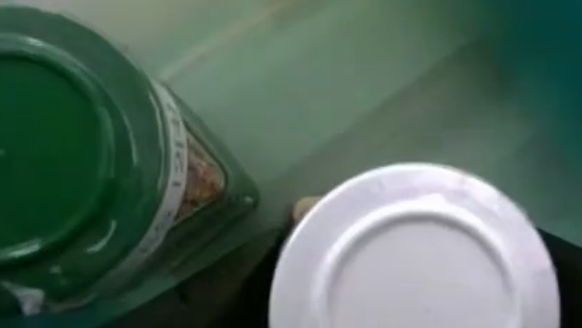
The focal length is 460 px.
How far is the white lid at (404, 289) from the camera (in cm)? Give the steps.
Real size: about 4.6 cm
Edges: (271, 289), (558, 289)
Apparent size = 558 - 271 = 287 px
Distance = focal length * real size / apparent size = 460 * 4.6 / 287 = 7.4 cm
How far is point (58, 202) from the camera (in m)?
0.063
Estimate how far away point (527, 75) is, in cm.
18.9
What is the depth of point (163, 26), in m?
0.175
